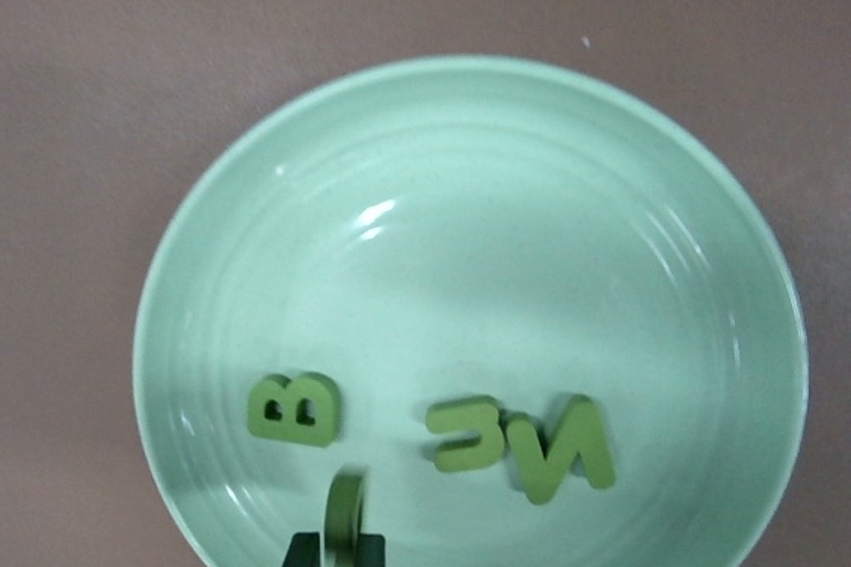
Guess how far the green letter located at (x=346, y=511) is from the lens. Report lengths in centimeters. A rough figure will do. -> 15 cm
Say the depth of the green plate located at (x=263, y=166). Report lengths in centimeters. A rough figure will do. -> 17 cm
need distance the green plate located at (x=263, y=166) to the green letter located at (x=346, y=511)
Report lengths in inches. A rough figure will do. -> 4 in
